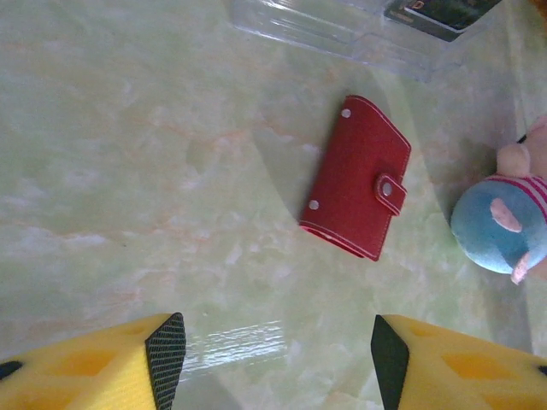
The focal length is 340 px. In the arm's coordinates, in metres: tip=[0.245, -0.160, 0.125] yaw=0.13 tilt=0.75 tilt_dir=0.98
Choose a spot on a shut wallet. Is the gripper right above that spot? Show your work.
Shut wallet: pixel (349, 179)
Where the gripper would land: (173, 260)
Gap right in the image ≈ 0.116 m
Gap up in the image ≈ 0.052 m
Image right, in the arm's axes = (cos(yaw), sin(yaw)) = (cos(0.13), sin(0.13)) = (0.992, 0.130)
Image up, in the arm's axes = (-sin(yaw), cos(yaw)) = (-0.130, 0.992)
Move = gap right · image right + gap up · image up = 0.116 · (0.992, 0.130) + 0.052 · (-0.130, 0.992) = (0.108, 0.067) m
Goal = tip + move = (0.245, -0.160) + (0.108, 0.067) = (0.353, -0.093) m
Distance to move = √(0.108² + 0.067²) = 0.127 m
Lined up (within 0.02 m)? 0.127 ≥ 0.02, so no
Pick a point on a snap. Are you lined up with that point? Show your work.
Snap: pixel (387, 190)
Where the gripper would land: (173, 260)
Gap right in the image ≈ 0.152 m
Gap up in the image ≈ 0.048 m
Image right, in the arm's axes = (cos(yaw), sin(yaw)) = (cos(0.13), sin(0.13)) = (0.992, 0.130)
Image up, in the arm's axes = (-sin(yaw), cos(yaw)) = (-0.130, 0.992)
Move = gap right · image right + gap up · image up = 0.152 · (0.992, 0.130) + 0.048 · (-0.130, 0.992) = (0.145, 0.067) m
Goal = tip + move = (0.245, -0.160) + (0.145, 0.067) = (0.390, -0.093) m
Distance to move = √(0.145² + 0.067²) = 0.160 m
Lined up (within 0.02 m)? 0.160 ≥ 0.02, so no
